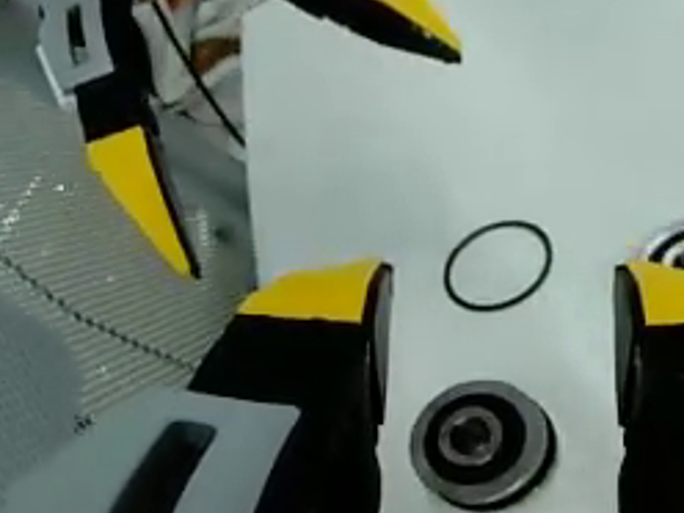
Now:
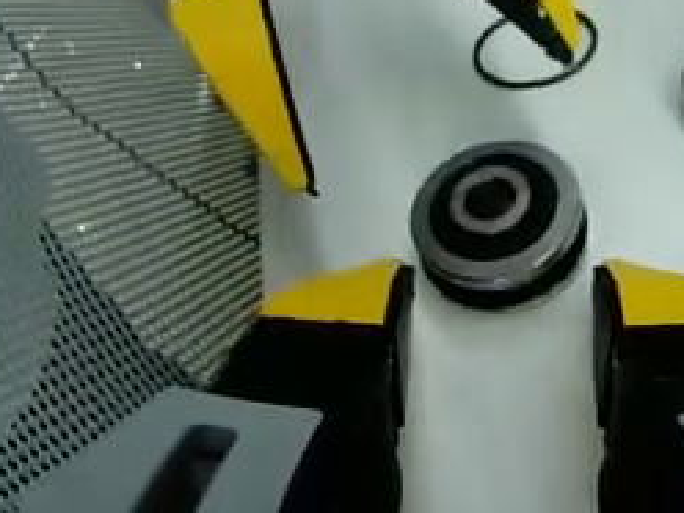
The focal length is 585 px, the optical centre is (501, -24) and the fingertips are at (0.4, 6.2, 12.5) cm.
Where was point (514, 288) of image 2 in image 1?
[500, 499]
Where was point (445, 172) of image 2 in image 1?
[431, 412]
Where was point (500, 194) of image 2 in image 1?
[478, 433]
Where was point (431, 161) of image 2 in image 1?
[421, 403]
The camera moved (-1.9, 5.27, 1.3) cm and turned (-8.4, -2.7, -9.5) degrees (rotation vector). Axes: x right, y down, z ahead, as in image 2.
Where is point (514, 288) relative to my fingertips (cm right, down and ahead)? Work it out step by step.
Same point in image 1: (500, 499)
Lens distortion: too large to triangulate
Estimated depth ≈ 11.4 cm
Right of the camera ≈ 0.3 cm
Down from the camera ≈ 6.8 cm
Offset = (right, down, depth) - fingertips = (0.3, 6.8, 11.4) - (0.4, 6.2, 12.5) = (-0.1, 0.6, -1.1) cm
Between the fingers? yes
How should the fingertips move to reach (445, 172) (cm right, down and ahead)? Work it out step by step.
Same point in image 1: (431, 412)
Lens distortion: too large to triangulate
Estimated depth ≈ 14.1 cm
Right of the camera ≈ -1.4 cm
Down from the camera ≈ 4.9 cm
Offset = (right, down, depth) - fingertips = (-1.4, 4.9, 14.1) - (0.4, 6.2, 12.5) = (-1.8, -1.3, 1.6) cm
Between the fingers? no
